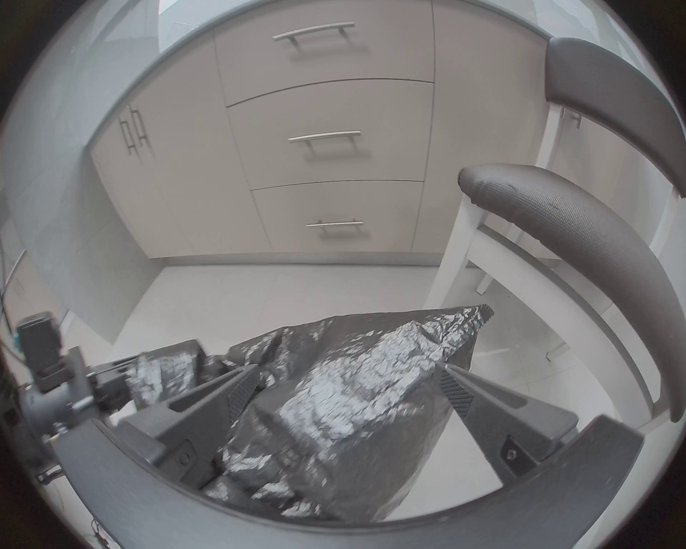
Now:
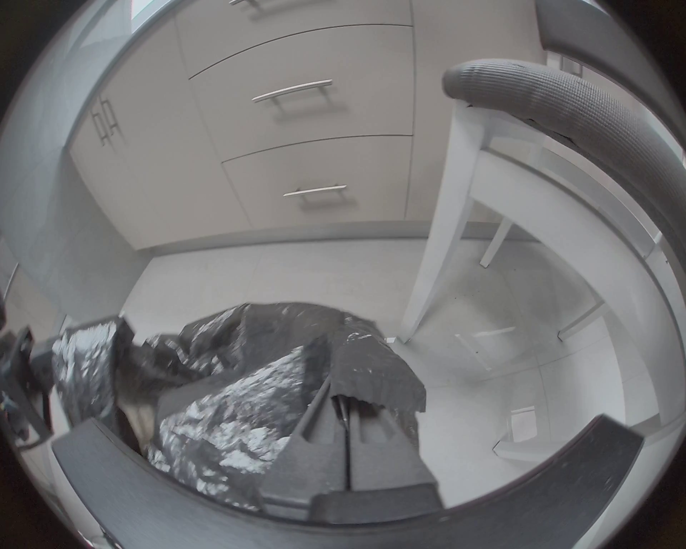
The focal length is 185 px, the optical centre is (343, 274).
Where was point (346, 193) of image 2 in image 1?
[361, 227]
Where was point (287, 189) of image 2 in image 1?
[309, 219]
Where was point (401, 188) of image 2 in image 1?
[409, 225]
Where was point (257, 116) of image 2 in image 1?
[289, 154]
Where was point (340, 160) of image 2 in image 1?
[359, 199]
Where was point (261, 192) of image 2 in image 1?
[285, 220]
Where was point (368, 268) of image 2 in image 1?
[377, 293]
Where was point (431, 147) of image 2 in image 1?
[438, 191]
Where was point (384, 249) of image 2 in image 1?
[391, 276]
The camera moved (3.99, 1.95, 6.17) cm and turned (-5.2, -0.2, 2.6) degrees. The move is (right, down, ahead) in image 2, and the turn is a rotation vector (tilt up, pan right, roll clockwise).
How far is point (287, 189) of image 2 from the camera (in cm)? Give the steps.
Match in image 1: (309, 219)
Lens distortion: too large to triangulate
Depth: about 43.2 cm
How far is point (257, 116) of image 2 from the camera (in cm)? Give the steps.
Match in image 1: (289, 154)
Lens distortion: too large to triangulate
Depth: about 28.8 cm
